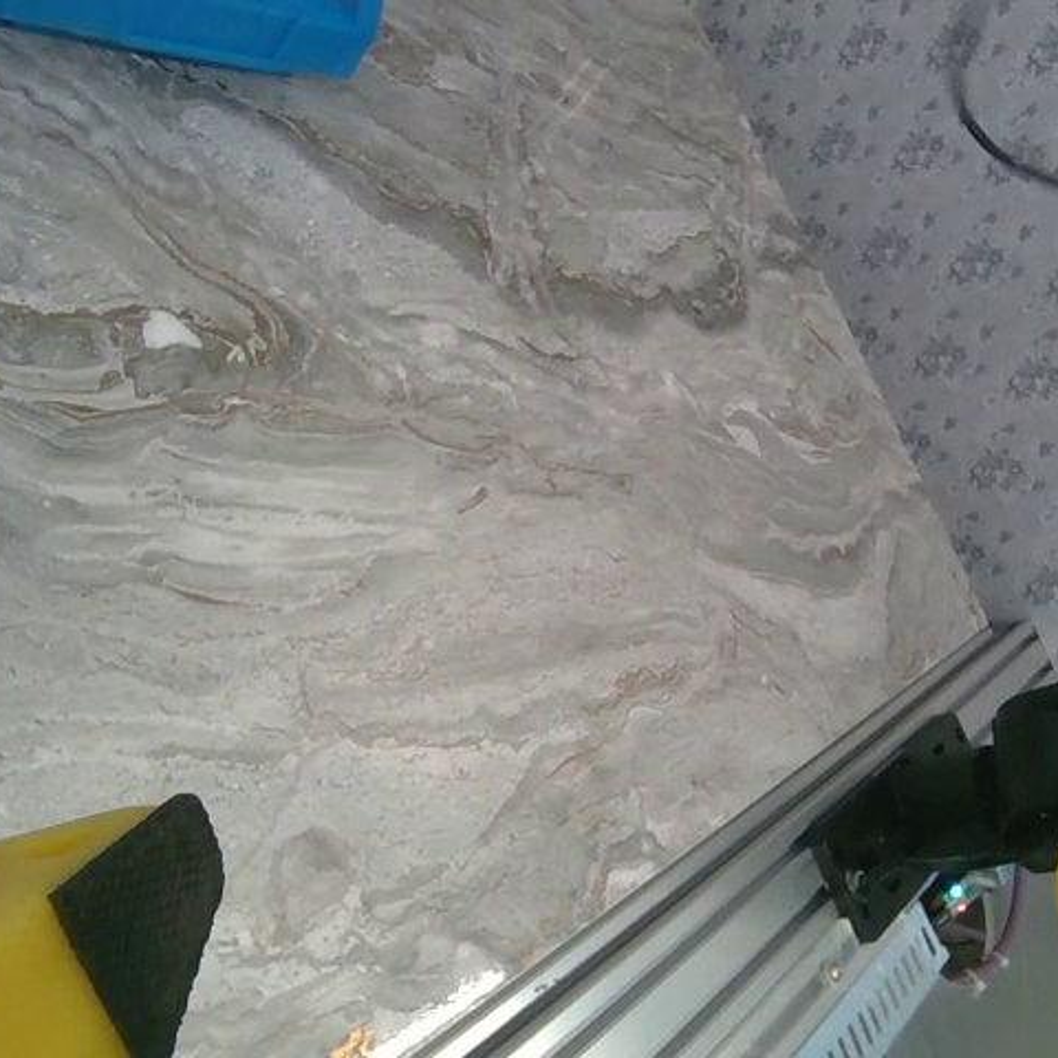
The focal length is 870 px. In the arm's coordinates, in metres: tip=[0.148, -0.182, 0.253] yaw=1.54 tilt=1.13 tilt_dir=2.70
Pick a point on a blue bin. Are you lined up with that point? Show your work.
Blue bin: pixel (250, 34)
Where the gripper would land, going straight down: (106, 963)
Error right in the picture ~ -0.054 m, ignoring height (the point only appears right of the landing spot because of the viewpoint)
Error up in the picture ~ 0.367 m
Picture right, in the arm's axes = (cos(yaw), sin(yaw)) = (cos(1.54), sin(1.54)) = (0.031, 1.000)
Picture up, in the arm's axes = (-sin(yaw), cos(yaw)) = (-1.000, 0.031)
Move = error right * picture right + error up * picture up = -0.054 * (0.031, 1.000) + 0.367 * (-1.000, 0.031) = (-0.369, -0.043) m
Goal = tip + move = (0.148, -0.182) + (-0.369, -0.043) = (-0.221, -0.225) m
Length of the move = sqrt((-0.369)**2 + (-0.043)**2) = 0.371 m
Lined up (within 0.02 m)? 0.371 >= 0.02, so no
